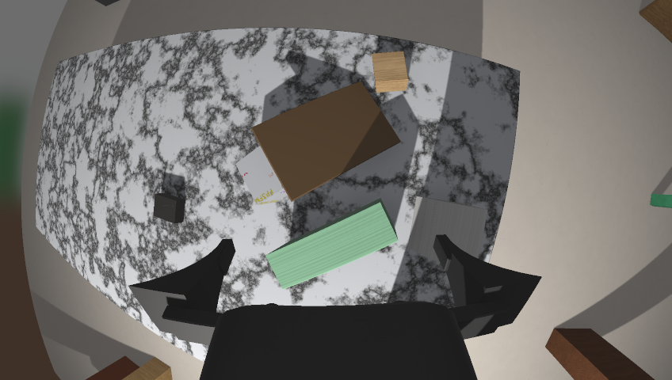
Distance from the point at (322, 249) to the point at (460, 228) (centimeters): 13.8
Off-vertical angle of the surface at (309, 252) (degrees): 90
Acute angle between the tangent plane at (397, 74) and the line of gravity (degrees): 90
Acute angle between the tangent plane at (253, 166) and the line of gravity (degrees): 90
